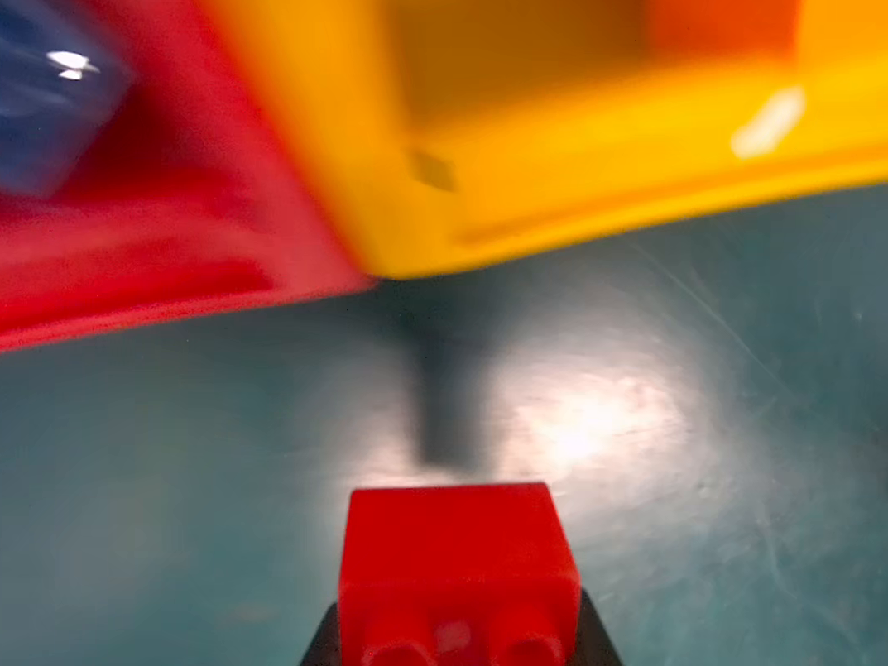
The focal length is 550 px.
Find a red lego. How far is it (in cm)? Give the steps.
Position in the image: (461, 578)
Endpoints: (339, 616), (578, 616)
Span in pixels = 578 - 339 = 239 px
Actual span ≈ 3.5 cm
Depth = focal length × actual span / span in pixels = 550 × 3.5 / 239 = 8.1 cm
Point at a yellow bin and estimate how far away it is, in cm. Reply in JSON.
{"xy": [477, 172], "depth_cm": 8.2}
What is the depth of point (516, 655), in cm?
8.3
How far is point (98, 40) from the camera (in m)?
0.10
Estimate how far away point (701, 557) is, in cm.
15.1
